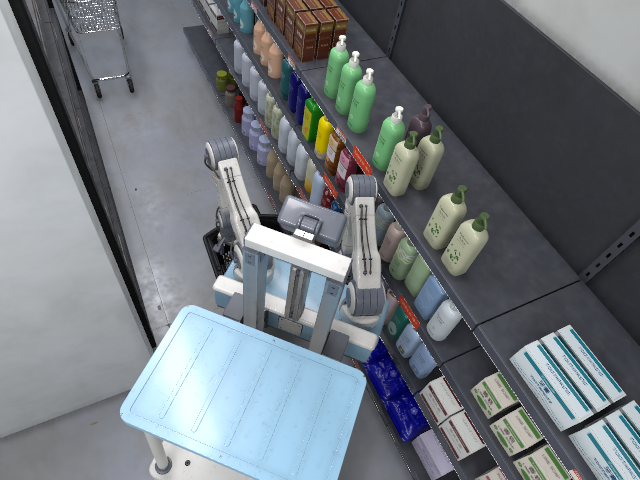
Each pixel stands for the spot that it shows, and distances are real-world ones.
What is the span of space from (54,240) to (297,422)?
0.790m

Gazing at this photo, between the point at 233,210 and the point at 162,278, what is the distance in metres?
1.294

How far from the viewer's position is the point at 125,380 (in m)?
2.055

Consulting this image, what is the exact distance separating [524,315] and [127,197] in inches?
91.86

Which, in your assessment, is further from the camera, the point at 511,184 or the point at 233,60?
the point at 233,60

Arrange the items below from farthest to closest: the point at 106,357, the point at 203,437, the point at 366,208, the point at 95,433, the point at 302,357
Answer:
the point at 95,433
the point at 106,357
the point at 366,208
the point at 302,357
the point at 203,437

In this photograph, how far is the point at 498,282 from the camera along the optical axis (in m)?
1.373

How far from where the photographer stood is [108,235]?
5.036 ft

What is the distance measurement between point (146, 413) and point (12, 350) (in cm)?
79.8

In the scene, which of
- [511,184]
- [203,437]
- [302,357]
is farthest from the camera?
[511,184]

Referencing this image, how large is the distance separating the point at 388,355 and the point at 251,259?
137.4 cm

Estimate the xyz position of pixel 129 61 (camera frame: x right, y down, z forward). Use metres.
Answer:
(-1.462, -1.370, 3.566)

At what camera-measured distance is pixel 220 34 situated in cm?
295.0

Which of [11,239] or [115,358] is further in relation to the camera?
[115,358]

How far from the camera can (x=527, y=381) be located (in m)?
1.189

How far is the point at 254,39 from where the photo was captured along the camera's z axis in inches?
90.95

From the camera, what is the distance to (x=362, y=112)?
5.264 feet

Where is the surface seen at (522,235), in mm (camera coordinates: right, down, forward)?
(651, -14, 1495)

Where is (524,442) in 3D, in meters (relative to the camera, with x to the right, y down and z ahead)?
(0.561, 0.555, 1.274)

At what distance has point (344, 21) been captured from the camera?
6.007 feet

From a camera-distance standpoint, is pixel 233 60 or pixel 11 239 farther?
pixel 233 60

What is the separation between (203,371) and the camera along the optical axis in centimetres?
109.8

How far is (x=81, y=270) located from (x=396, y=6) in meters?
1.531
